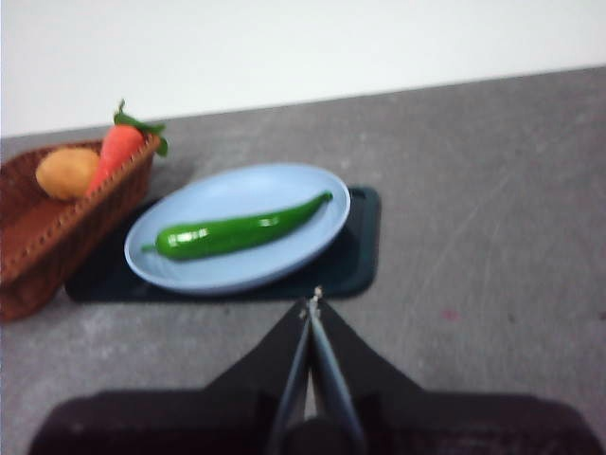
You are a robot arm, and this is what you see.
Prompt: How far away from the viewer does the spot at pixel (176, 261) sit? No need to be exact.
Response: 0.37 m

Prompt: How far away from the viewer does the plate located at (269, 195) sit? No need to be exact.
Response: 0.44 m

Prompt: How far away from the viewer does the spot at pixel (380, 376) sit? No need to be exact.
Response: 0.08 m

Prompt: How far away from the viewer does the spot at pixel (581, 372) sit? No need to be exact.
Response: 0.23 m

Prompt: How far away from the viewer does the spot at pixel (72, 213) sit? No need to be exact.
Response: 0.37 m

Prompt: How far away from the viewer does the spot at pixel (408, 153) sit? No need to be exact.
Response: 0.50 m

